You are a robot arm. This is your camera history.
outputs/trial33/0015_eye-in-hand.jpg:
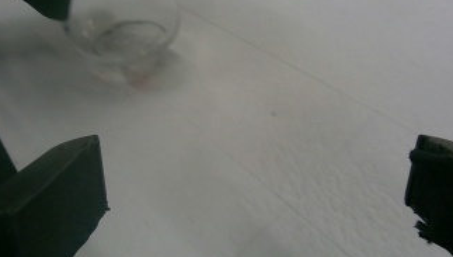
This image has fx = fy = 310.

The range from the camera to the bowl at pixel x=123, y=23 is 31.5 cm.
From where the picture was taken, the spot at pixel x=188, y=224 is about 17.8 cm away.
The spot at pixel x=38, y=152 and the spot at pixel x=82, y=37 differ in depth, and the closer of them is the spot at pixel x=38, y=152.
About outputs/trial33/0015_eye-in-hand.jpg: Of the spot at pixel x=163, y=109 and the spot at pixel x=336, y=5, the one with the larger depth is the spot at pixel x=336, y=5.
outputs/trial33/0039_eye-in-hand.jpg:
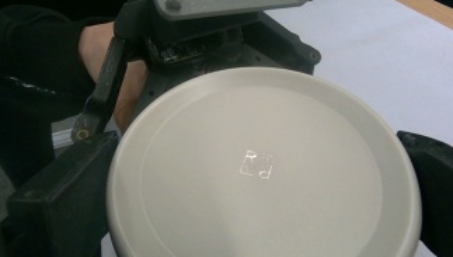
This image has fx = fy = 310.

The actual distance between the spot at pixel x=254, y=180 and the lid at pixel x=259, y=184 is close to 0.2 cm.
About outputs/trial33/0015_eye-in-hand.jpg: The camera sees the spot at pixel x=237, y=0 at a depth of 32.1 cm.
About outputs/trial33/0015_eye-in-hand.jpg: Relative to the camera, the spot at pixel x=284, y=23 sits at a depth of 28.7 cm.
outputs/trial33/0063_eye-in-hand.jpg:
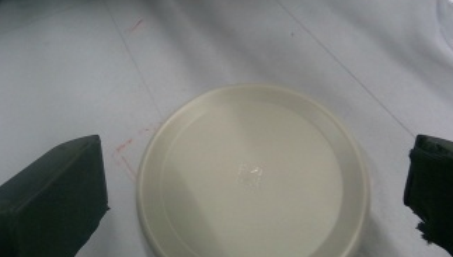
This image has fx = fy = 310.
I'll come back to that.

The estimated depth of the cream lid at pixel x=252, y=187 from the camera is 12.4 cm.
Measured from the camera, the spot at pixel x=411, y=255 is 10.8 cm away.
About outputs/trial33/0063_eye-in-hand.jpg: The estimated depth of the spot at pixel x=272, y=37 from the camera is 16.8 cm.
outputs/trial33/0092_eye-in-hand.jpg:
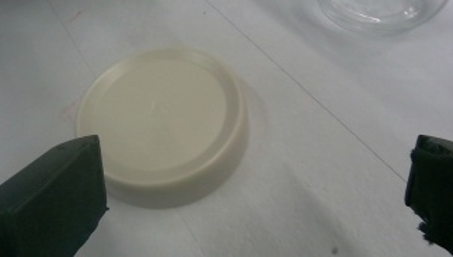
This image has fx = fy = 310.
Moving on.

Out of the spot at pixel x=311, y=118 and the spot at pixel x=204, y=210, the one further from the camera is the spot at pixel x=311, y=118.
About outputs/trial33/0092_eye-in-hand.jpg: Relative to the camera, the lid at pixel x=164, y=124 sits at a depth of 14.2 cm.
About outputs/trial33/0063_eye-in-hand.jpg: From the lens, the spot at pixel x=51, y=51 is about 17.2 cm away.
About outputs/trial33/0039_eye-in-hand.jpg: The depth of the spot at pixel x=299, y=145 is 8.4 cm.
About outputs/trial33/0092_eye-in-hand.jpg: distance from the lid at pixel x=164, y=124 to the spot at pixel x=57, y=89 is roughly 8.4 cm
